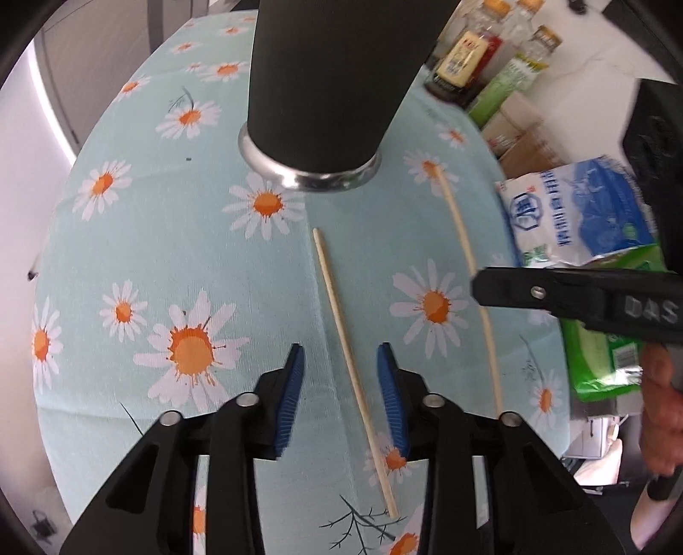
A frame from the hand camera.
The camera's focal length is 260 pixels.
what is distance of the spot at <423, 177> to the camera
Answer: about 214 millimetres
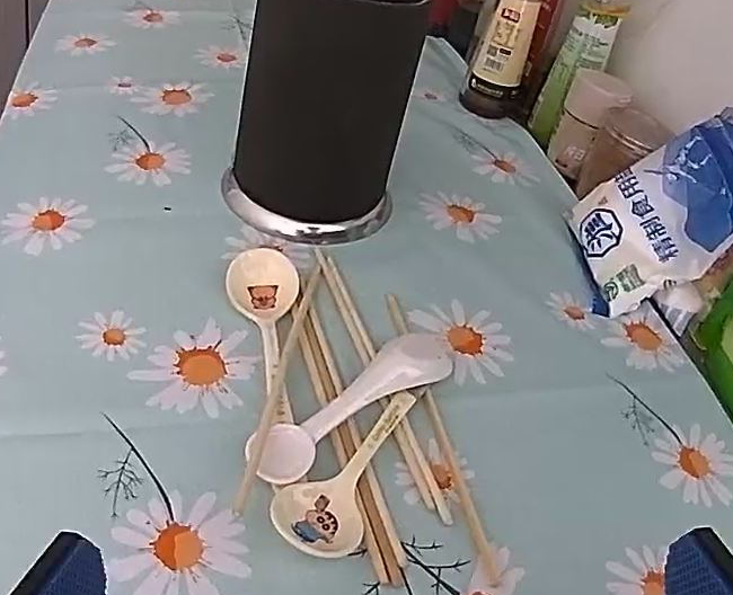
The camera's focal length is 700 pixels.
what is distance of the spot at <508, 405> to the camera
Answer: about 380 millimetres
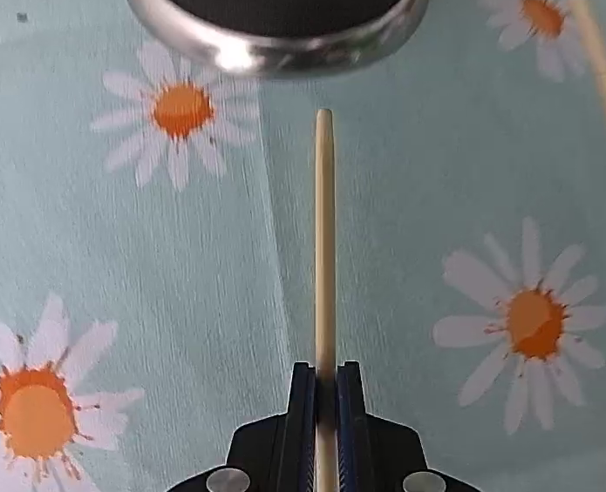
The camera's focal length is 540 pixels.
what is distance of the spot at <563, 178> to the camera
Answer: about 178 millimetres
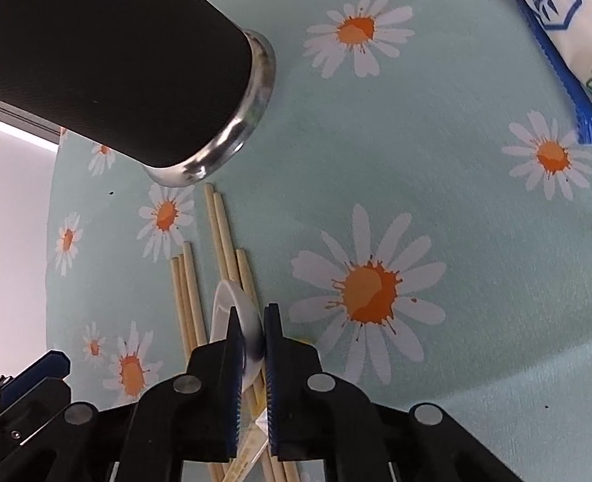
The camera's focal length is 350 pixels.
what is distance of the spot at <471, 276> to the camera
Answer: about 114 millimetres
